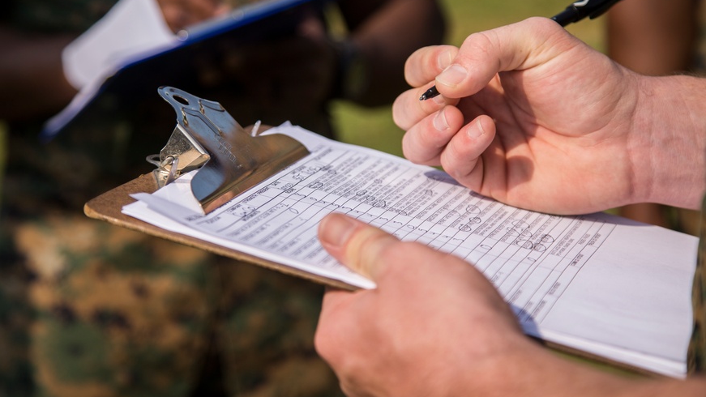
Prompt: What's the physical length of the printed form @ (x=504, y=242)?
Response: About 10.7 in.

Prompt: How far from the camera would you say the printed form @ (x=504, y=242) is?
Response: About 21.0 in.

